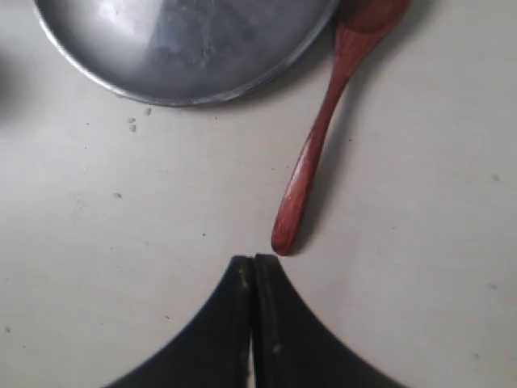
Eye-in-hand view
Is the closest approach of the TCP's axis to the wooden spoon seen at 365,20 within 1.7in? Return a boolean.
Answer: false
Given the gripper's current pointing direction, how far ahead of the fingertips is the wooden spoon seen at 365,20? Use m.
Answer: Something like 0.125m.
